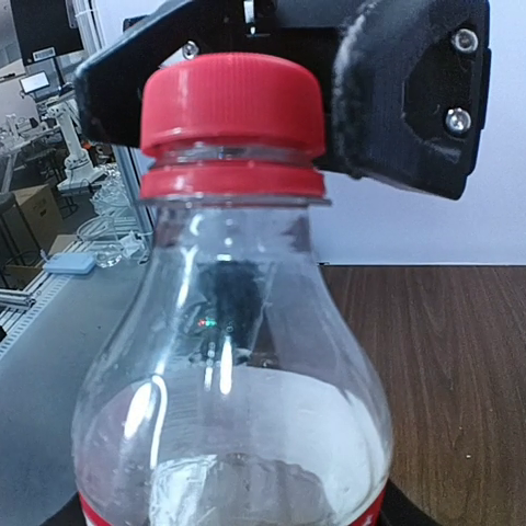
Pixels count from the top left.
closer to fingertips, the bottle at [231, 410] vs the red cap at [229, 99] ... The bottle
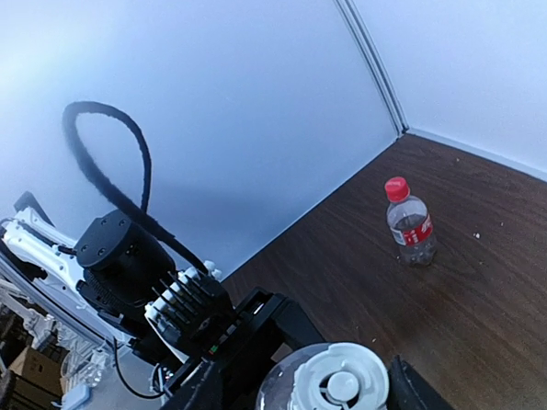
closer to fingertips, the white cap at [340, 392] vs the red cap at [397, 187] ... The white cap
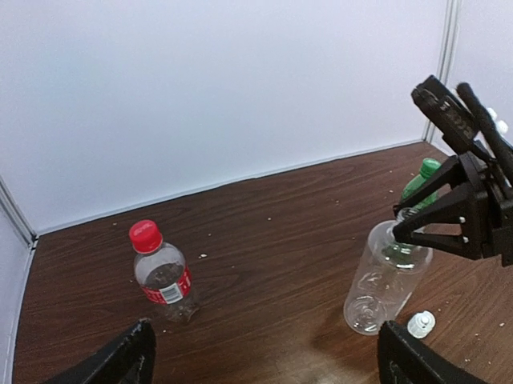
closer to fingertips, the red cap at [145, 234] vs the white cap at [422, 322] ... The red cap
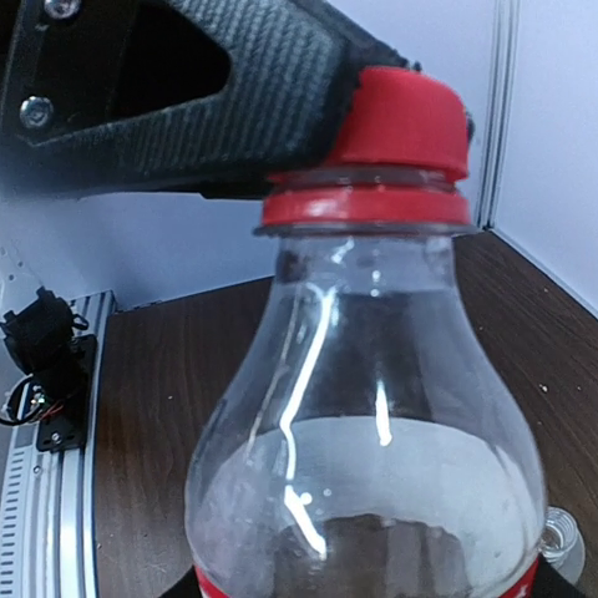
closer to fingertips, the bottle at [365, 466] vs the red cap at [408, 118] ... The bottle
